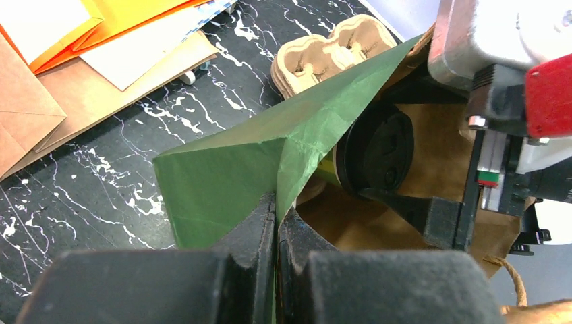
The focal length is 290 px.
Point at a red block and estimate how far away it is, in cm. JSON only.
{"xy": [549, 94], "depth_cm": 7.1}
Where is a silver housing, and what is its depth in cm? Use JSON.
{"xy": [472, 40], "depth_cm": 7.9}
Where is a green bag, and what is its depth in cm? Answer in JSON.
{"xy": [223, 175], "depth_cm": 15.3}
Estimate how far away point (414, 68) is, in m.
0.198
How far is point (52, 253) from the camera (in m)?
0.327
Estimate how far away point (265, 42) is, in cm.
47.9
